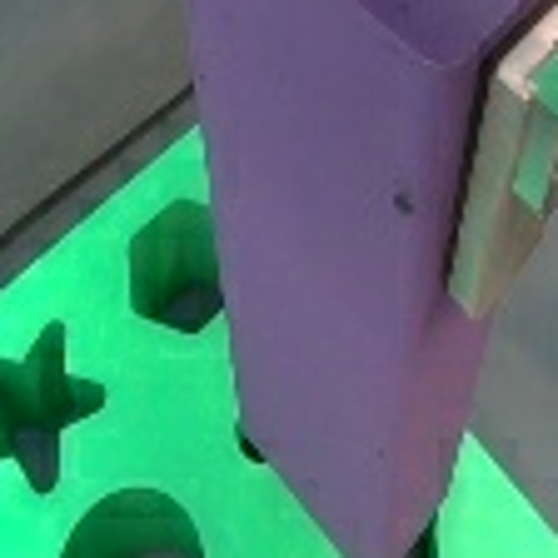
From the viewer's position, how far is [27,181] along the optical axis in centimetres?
39.6

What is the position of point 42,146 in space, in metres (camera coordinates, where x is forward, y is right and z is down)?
(0.398, -0.119, -0.050)

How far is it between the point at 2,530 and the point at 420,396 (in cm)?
18.2

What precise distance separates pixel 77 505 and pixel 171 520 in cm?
3.7

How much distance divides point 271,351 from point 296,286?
0.031 m

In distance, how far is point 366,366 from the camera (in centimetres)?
16.2

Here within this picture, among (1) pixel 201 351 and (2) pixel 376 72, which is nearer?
(2) pixel 376 72

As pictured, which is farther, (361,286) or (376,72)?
(361,286)

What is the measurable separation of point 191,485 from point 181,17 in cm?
21.5

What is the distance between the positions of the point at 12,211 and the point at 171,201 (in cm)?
10.1

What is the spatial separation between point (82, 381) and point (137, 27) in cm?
16.7

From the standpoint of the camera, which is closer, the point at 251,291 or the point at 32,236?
the point at 251,291

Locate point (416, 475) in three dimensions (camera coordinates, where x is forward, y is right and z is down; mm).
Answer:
(193, 34, 37)

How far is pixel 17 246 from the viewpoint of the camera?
39.9cm

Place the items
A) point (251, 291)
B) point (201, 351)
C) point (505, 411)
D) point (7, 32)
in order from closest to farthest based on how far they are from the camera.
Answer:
point (251, 291)
point (201, 351)
point (505, 411)
point (7, 32)

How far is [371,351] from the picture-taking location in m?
0.157

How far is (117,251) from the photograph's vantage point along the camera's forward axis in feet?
1.092

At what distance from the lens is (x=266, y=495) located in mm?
284

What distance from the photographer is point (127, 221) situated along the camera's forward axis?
33.9 centimetres

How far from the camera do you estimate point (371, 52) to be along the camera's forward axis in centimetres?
11.1

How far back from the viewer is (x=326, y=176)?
0.136m

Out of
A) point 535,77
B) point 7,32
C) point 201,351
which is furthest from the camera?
point 7,32

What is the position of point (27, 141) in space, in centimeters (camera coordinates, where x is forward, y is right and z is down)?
(39.5, -12.6, -5.1)
